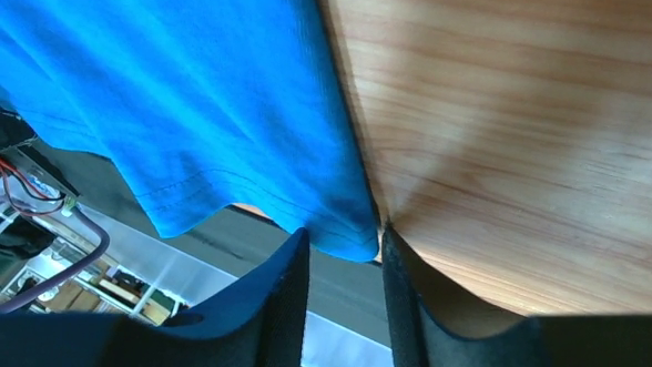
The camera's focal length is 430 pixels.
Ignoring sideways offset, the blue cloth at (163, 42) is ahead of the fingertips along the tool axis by 1.0 centimeters.
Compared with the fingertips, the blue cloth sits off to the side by 4.4 centimeters left.
